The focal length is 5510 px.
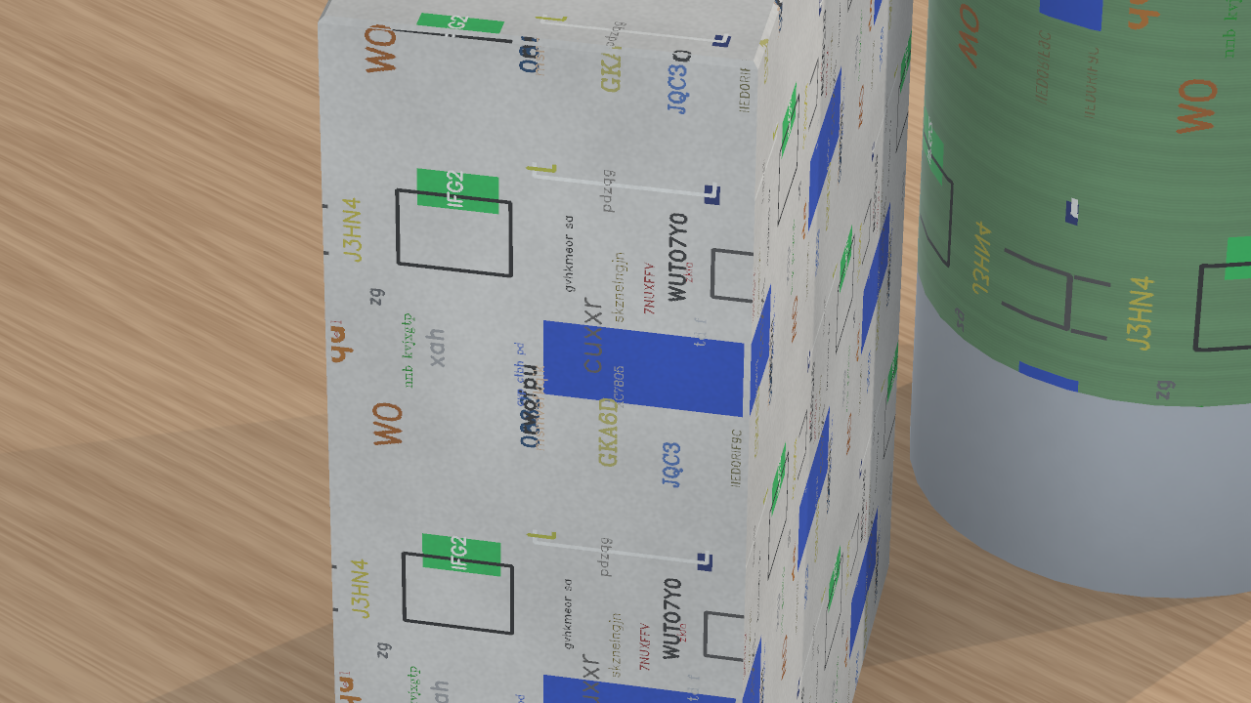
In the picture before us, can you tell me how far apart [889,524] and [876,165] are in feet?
0.330

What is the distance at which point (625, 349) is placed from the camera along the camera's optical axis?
755 mm

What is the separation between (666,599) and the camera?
77.7 cm

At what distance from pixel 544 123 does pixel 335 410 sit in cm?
5.9

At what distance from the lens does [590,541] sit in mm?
774

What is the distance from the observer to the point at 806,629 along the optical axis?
2.789 ft

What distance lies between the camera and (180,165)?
1.068 m

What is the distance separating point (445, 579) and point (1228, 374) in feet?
0.637

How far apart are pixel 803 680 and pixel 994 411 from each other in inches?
4.23

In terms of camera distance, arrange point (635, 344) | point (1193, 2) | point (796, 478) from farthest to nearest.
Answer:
point (1193, 2)
point (796, 478)
point (635, 344)

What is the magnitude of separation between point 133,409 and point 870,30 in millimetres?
209

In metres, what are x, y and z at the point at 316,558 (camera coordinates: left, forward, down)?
(0.054, 0.959, 0.036)

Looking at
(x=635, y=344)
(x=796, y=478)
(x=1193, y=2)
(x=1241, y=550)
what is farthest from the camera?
(x=1241, y=550)

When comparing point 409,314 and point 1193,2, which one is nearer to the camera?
point 409,314

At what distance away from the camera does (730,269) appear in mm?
744

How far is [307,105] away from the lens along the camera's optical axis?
1.087m

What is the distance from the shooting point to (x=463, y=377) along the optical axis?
763 mm

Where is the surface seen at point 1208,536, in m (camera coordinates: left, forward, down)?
(-0.100, 0.945, 0.032)

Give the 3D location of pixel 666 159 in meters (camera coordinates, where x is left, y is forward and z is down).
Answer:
(-0.005, 0.737, -0.026)

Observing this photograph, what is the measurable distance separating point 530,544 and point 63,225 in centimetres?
29.4

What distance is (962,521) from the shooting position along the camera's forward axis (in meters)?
0.966

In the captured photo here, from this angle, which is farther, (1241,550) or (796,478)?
(1241,550)
